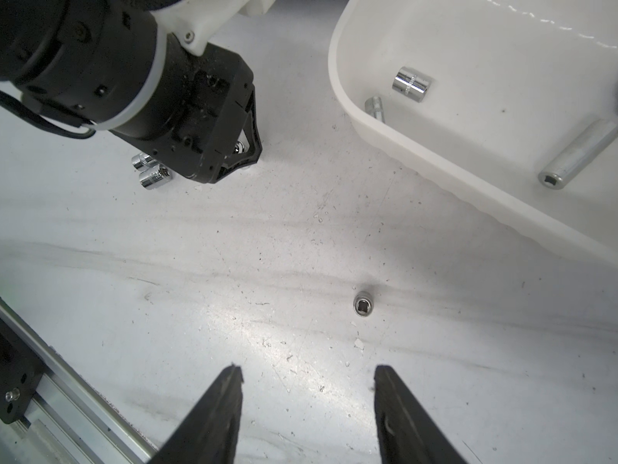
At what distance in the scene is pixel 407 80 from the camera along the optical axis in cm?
21.4

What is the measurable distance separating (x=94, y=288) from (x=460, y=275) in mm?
357

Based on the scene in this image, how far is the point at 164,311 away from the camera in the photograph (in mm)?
258

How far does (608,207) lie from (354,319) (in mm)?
196

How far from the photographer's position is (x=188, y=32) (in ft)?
0.40

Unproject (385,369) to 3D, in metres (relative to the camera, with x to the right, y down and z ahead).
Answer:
(0.028, 0.047, 0.096)

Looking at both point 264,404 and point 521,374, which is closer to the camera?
point 521,374

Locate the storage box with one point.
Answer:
[469,192]

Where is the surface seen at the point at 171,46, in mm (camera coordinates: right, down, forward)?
(-66, -83, 125)

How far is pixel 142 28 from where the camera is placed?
115 mm

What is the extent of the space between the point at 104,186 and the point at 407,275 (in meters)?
0.33

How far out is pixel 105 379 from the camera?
0.27 metres

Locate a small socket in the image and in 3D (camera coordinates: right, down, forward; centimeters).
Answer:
[364, 306], at (4.2, 5.3, 19.7)

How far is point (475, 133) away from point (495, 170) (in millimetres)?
32

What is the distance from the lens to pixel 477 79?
0.685 feet

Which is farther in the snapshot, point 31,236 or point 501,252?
point 31,236

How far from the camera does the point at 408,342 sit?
206 millimetres

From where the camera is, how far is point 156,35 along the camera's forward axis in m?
0.12

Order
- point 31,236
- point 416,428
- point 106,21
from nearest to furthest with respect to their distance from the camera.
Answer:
point 416,428
point 106,21
point 31,236
